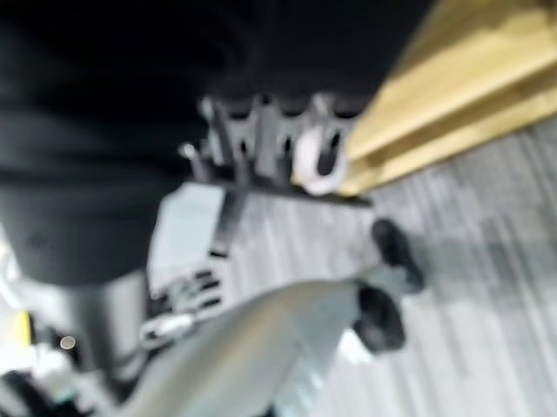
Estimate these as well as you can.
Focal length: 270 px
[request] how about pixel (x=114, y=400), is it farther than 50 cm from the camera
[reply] No.
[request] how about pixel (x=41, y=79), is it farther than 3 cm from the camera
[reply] Yes.
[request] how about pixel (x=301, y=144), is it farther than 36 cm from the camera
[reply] No.
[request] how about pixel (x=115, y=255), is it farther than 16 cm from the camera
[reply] No.
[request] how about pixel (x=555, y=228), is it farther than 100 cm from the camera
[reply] No.
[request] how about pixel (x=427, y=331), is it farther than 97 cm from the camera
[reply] No.
